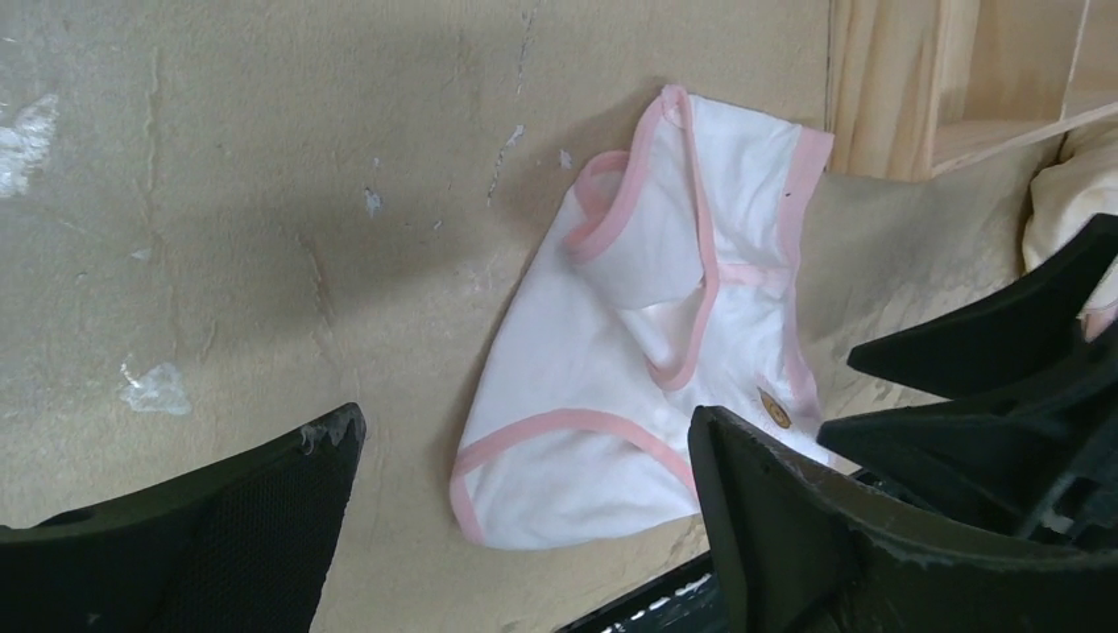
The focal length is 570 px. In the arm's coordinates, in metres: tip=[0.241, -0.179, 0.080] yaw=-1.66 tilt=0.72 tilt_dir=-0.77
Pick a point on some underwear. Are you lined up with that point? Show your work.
Underwear: at (646, 332)
Spot straight below the gripper: (449, 339)
Offset right in the picture ≈ 0.065 m
Offset up in the picture ≈ 0.002 m
Picture right, in the arm's axes = (cos(yaw), sin(yaw)) = (cos(-1.66), sin(-1.66)) = (-0.089, -0.996)
Picture up, in the arm's axes = (-sin(yaw), cos(yaw)) = (0.996, -0.089)
Move = offset right * picture right + offset up * picture up = 0.065 * (-0.089, -0.996) + 0.002 * (0.996, -0.089) = (-0.004, -0.065) m
New position = tip + move = (0.241, -0.179) + (-0.004, -0.065) = (0.237, -0.244) m
Distance to move = sqrt((-0.004)^2 + (-0.065)^2) = 0.065 m
Lined up (within 0.02 m)? 0.065 >= 0.02, so no
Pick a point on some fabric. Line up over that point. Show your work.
Fabric: at (1073, 187)
Spot straight below the gripper: (449, 339)
Offset right in the picture ≈ 0.404 m
Offset up in the picture ≈ 0.048 m
Picture right, in the arm's axes = (cos(yaw), sin(yaw)) = (cos(-1.66), sin(-1.66)) = (-0.089, -0.996)
Picture up, in the arm's axes = (-sin(yaw), cos(yaw)) = (0.996, -0.089)
Move = offset right * picture right + offset up * picture up = 0.404 * (-0.089, -0.996) + 0.048 * (0.996, -0.089) = (0.012, -0.407) m
New position = tip + move = (0.241, -0.179) + (0.012, -0.407) = (0.253, -0.586) m
Distance to move = sqrt(0.012^2 + (-0.407)^2) = 0.407 m
Lined up before moving (within 0.02 m)? 0.407 >= 0.02, so no
